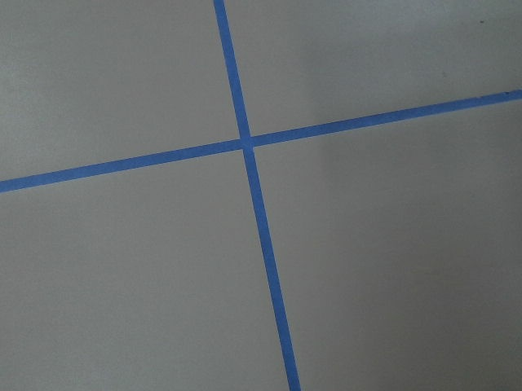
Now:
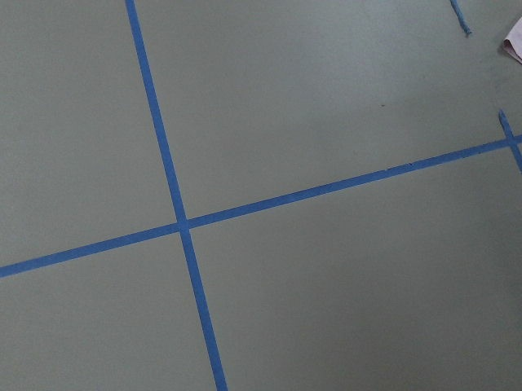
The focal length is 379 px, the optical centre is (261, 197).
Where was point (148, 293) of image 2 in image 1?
[206, 213]
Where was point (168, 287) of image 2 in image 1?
[228, 209]
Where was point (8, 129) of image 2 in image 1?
[56, 19]
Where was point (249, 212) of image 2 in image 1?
[321, 133]
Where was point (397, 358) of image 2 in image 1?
[471, 305]
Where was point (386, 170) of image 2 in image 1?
[478, 98]
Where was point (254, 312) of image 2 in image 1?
[320, 243]
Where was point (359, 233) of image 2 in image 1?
[442, 166]
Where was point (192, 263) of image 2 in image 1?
[254, 185]
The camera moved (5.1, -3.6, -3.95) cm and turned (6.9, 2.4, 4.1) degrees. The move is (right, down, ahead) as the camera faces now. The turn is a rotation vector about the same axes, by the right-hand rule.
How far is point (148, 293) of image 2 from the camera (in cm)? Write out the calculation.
Match in image 1: (206, 213)
Lens distortion: small
With the camera's turn undone = (206, 213) rotated by (-6.9, -2.4, -4.1) degrees = (192, 264)
Parallax in x = 192 − 148 = 44 px
Pixels from centre = 192 − 261 = -69 px
Depth = (focal length × move right − pixels from centre × move ahead) ÷ parallax = (379 × 5.1 − (-69) × (-3.95)) ÷ 44 = (1932.9 − 272.55) ÷ 44 = 1660.35 ÷ 44 = 37.7 cm
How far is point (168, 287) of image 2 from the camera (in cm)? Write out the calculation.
Match in image 1: (228, 209)
Lens distortion: small
With the camera's turn undone = (228, 209) rotated by (-6.9, -2.4, -4.1) degrees = (214, 258)
Parallax in x = 214 − 168 = 46 px
Pixels from centre = 214 − 261 = -47 px
Depth = (focal length × move right − pixels from centre × move ahead) ÷ parallax = (379 × 5.1 − (-47) × (-3.95)) ÷ 46 = (1932.9 − 185.65) ÷ 46 = 1747.25 ÷ 46 = 38.0 cm
